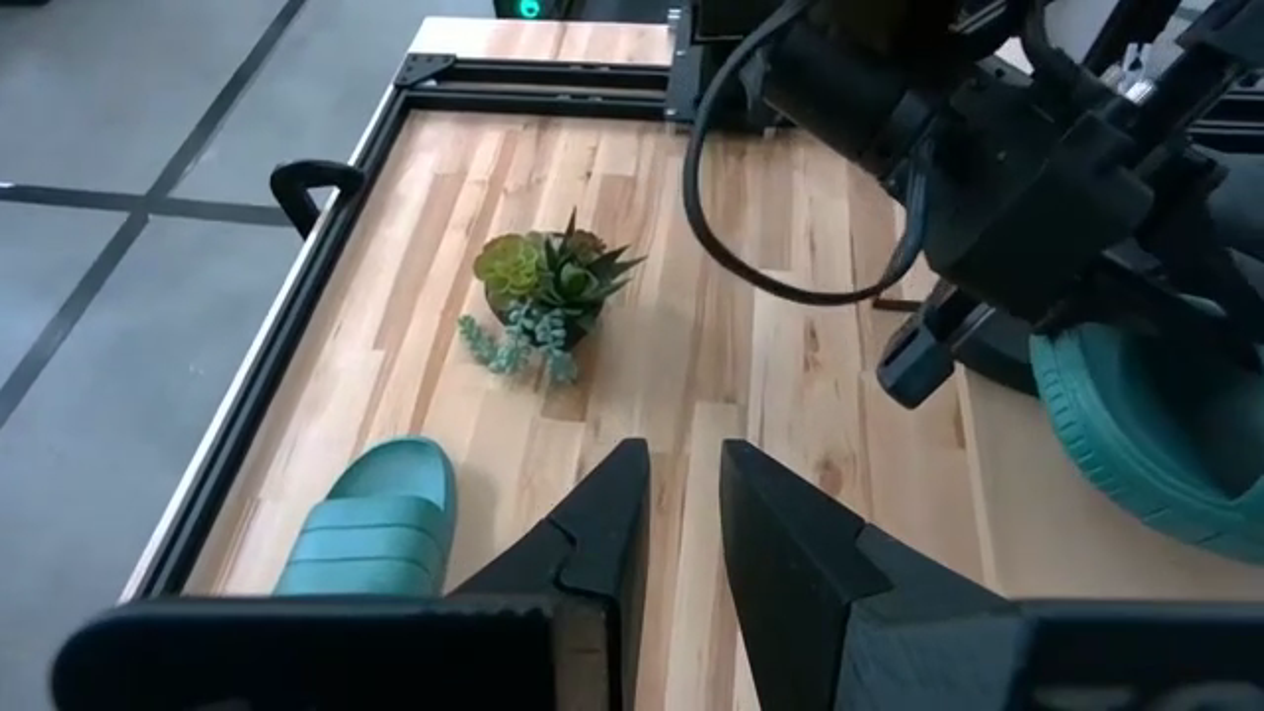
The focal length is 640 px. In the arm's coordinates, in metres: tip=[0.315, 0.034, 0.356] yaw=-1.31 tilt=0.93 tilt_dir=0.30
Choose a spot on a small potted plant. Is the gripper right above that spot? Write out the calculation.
Small potted plant: pixel (553, 297)
Where the gripper would land: (686, 701)
Offset right in the image ≈ -0.093 m
Offset up in the image ≈ 0.276 m
Image right, in the arm's axes = (cos(yaw), sin(yaw)) = (cos(-1.31), sin(-1.31)) = (0.258, -0.966)
Image up, in the arm's axes = (-sin(yaw), cos(yaw)) = (0.966, 0.258)
Move = offset right × image right + offset up × image up = -0.093 × (0.258, -0.966) + 0.276 × (0.966, 0.258) = (0.243, 0.161) m
New position = tip + move = (0.315, 0.034) + (0.243, 0.161) = (0.558, 0.195) m
Length of the move = √(0.243² + 0.161²) = 0.291 m
Lined up (within 0.02 m)? 0.291 ≥ 0.02, so no
